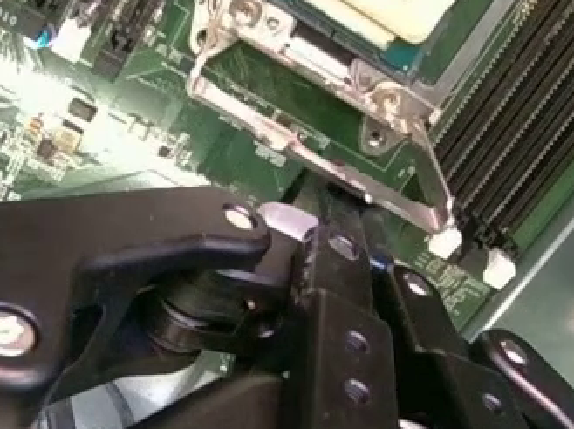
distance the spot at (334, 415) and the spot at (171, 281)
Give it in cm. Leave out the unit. 4.1
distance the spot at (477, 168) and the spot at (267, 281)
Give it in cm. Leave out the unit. 11.3
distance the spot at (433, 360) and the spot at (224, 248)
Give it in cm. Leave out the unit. 3.7
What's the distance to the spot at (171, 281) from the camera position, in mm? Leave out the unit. 109
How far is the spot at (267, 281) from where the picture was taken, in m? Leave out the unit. 0.116
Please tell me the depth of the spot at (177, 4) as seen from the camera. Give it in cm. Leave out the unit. 18.7
